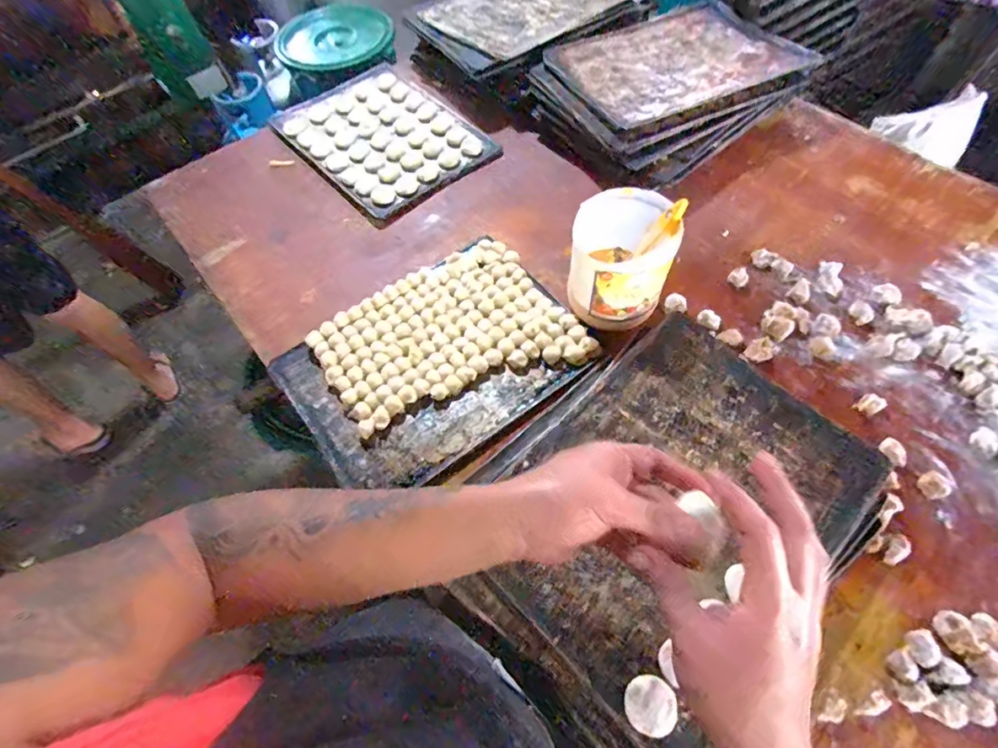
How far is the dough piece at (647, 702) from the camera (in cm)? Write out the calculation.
Endpoints: (651, 674), (651, 738)
Real size ≈ 6.3 cm
Apparent size = 738 - 674 = 64 px
Focal length ≈ 470 px
Depth = focal length × real size / apparent size = 470 × 6.3 / 64 = 46.3 cm
